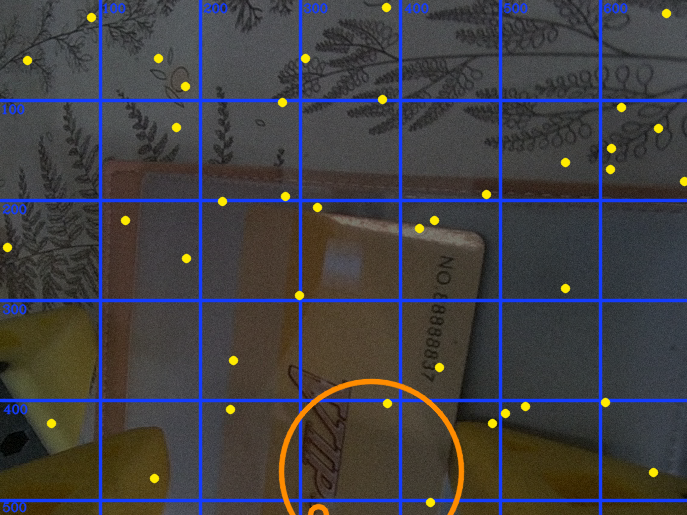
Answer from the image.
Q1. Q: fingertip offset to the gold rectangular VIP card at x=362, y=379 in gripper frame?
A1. 11 mm to the right; 8 mm up; 12 mm forward

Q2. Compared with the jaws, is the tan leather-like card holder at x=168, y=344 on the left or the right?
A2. left

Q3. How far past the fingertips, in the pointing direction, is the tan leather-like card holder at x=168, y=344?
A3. 43 mm

